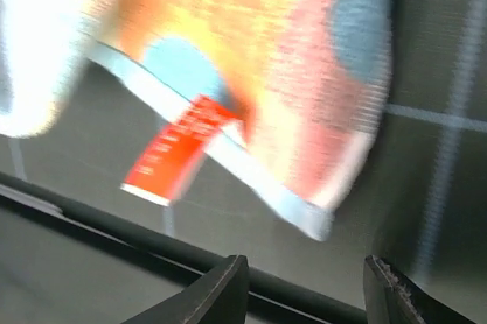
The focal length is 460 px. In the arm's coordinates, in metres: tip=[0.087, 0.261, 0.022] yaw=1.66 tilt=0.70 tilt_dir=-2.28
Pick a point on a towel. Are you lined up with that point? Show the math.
Towel: pixel (269, 26)
Going straight down, the gripper lands at: (324, 256)
Gap right in the picture ≈ -0.017 m
Gap up in the picture ≈ 0.074 m
Picture right, in the arm's axes = (cos(yaw), sin(yaw)) = (cos(1.66), sin(1.66)) = (-0.089, 0.996)
Picture up, in the arm's axes = (-sin(yaw), cos(yaw)) = (-0.996, -0.089)
Move = gap right · picture right + gap up · picture up = -0.017 · (-0.089, 0.996) + 0.074 · (-0.996, -0.089) = (-0.072, -0.024) m
Goal = tip + move = (0.087, 0.261) + (-0.072, -0.024) = (0.015, 0.237) m
Distance to move = √((-0.072)² + (-0.024)²) = 0.076 m
Lined up (within 0.02 m)? 0.076 ≥ 0.02, so no
